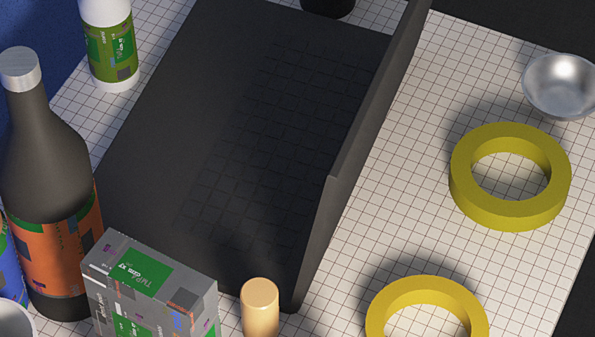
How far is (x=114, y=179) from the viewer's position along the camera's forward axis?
1290 mm

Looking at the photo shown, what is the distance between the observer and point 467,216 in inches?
50.30

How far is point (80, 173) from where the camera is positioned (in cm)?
107.2

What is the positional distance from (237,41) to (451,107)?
0.23 m

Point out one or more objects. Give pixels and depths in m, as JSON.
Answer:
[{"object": "bottle", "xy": [46, 192], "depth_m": 1.059}, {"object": "laptop", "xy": [253, 140], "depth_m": 1.317}]

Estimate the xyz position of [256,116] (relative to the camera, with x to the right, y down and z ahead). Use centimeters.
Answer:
(-4.0, -5.0, 133.6)

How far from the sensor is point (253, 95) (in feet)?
4.44

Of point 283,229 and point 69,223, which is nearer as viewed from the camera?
point 69,223

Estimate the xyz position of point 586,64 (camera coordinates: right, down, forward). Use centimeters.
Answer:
(28.7, -10.3, 136.0)

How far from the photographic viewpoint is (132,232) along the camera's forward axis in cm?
125.2

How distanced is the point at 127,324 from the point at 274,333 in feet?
0.55

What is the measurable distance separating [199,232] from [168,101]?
0.16 meters

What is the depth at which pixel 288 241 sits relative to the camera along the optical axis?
124.5cm

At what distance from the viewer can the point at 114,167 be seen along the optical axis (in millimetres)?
1298

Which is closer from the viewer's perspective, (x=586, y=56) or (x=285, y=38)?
(x=285, y=38)

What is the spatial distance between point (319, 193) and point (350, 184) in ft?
0.22

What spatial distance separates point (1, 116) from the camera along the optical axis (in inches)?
61.29
